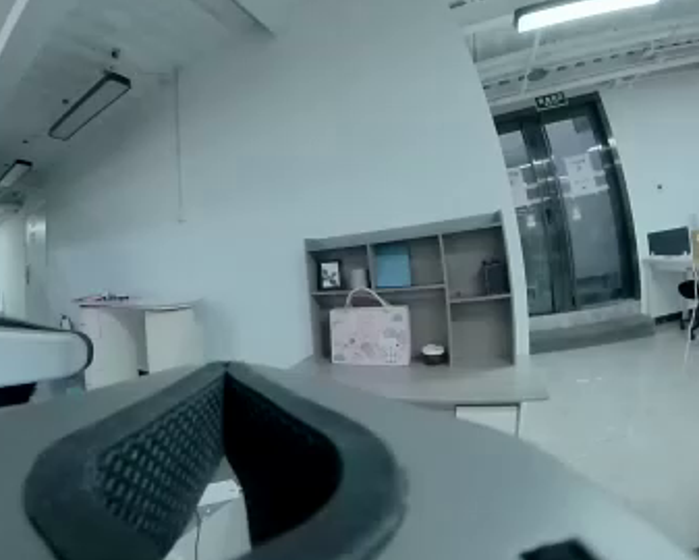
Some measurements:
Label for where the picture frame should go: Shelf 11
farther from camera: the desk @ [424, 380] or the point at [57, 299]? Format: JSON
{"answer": "point at [57, 299]"}
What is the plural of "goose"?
Geese
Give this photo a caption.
A gripper's view of a desk with shelves in a pale-walled room.
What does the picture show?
A room with a grey desk and shelf unit holding a pale pink bag and small items, with dark glass doors to the right and a dark gripper in the foreground.
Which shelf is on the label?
Shelf 11
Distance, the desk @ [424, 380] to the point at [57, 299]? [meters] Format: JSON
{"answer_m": 3.95}
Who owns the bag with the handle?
The photo can't tell that.
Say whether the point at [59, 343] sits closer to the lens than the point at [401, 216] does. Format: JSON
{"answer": true}
